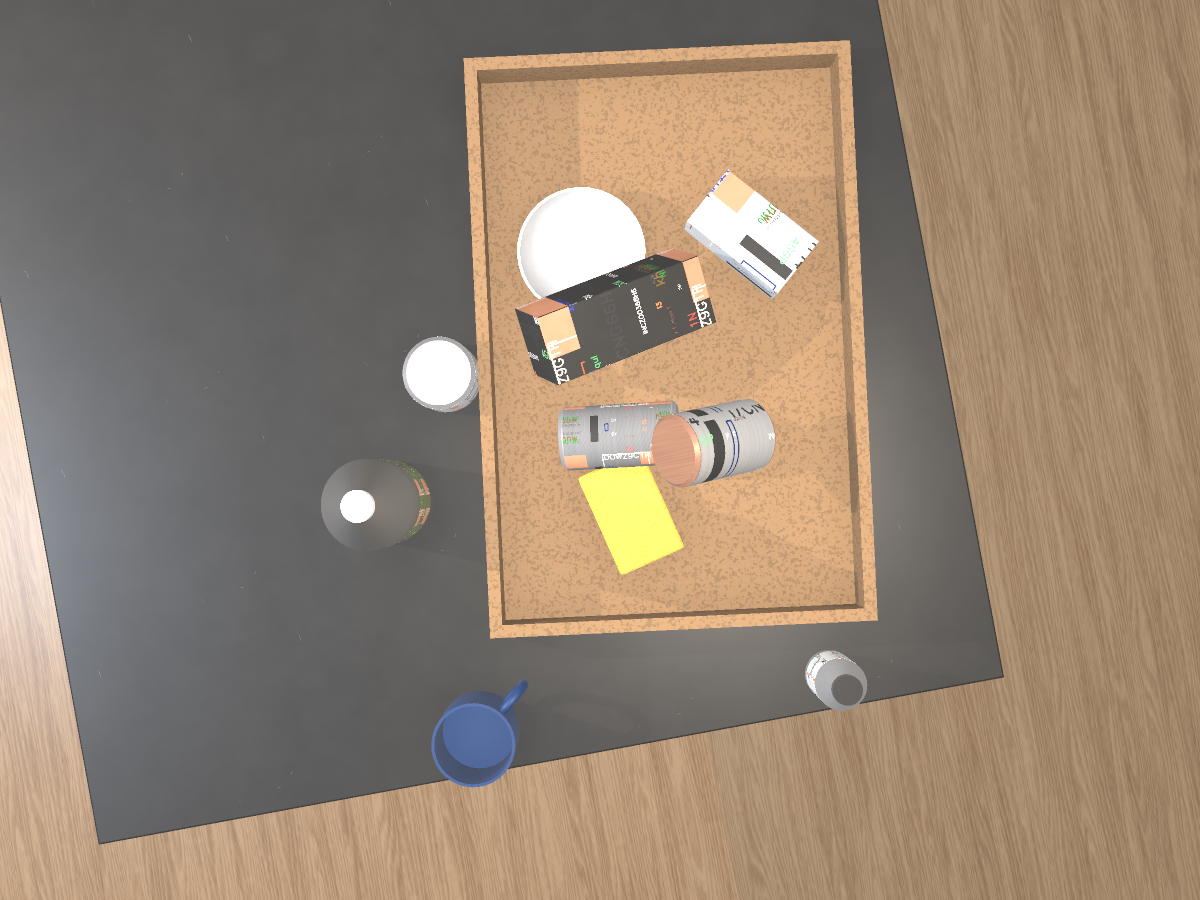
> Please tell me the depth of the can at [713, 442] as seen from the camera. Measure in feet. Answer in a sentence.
It's roughly 6.4 ft from the lens.
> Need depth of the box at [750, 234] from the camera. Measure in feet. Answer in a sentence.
It's about 6.7 ft away.
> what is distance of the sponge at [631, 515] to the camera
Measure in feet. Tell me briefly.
Depth: 6.8 ft.
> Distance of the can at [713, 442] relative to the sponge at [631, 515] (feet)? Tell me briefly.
About 0.5 ft apart.
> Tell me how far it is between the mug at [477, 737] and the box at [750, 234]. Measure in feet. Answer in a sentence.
I get 2.0 ft.
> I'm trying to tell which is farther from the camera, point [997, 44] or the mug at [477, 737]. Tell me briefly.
Point [997, 44].
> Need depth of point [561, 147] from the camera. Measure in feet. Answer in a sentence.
Its depth is about 6.9 ft.
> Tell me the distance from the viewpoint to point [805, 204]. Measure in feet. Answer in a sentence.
The camera is 6.9 ft from point [805, 204].
